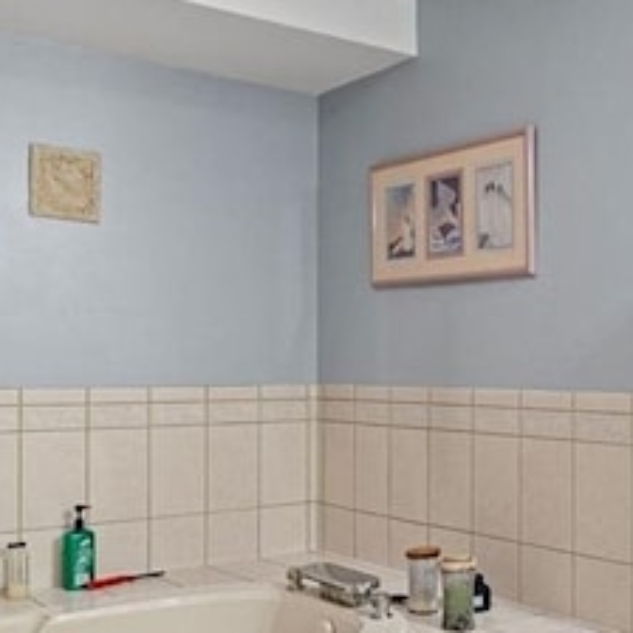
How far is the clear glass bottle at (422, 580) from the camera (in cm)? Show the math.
Edges: (424, 544), (424, 615)
Actual span ≈ 19.8 cm
Span in the image = 615 - 544 = 71 px
Focal length ≈ 950 px
Depth = focal length * actual span / span in the image = 950 * 19.8 / 71 = 264.9 cm
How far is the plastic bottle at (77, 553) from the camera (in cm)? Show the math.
Edges: (77, 503), (77, 591)
Actual span ≈ 26.5 cm
Span in the image = 591 - 503 = 88 px
Depth = focal length * actual span / span in the image = 950 * 26.5 / 88 = 286.1 cm
